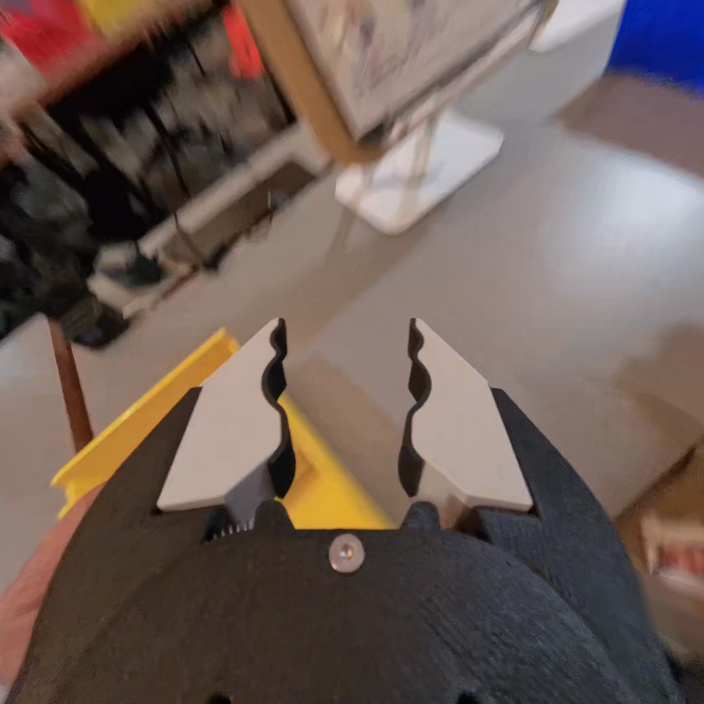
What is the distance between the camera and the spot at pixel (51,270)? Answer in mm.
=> 1718 millimetres
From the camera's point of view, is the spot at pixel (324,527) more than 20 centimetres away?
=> Yes
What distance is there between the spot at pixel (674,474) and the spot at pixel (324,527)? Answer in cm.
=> 31.9 centimetres
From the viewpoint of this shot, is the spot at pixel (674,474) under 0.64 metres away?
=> Yes
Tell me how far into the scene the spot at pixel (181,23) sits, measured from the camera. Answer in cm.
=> 122.5 centimetres
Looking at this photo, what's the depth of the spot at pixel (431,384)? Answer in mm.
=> 94 millimetres
